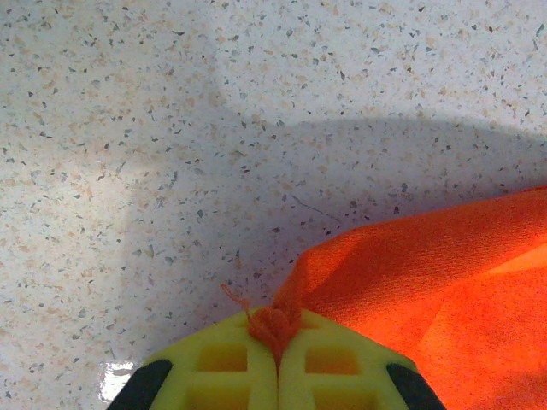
> Is the surface at (220, 268) nearer than 0.066 metres to the camera or not?
No.
> Please tell me the depth of the surface at (266, 96) as seen from the camera.
I'd say 0.151 metres.
> Estimate how far from the lens the surface at (474, 165) is.
Roughly 0.166 metres from the viewpoint.
> how far apart the surface at (388, 247) and the surface at (29, 230)
approx 0.155 metres
> How much distance separates the camera from the surface at (388, 247)?
Roughly 0.133 metres.
> how far between the surface at (266, 96) and the surface at (465, 395)
Looks like 0.180 metres.
> Quick one: depth of the surface at (465, 395)?
Around 0.169 metres.
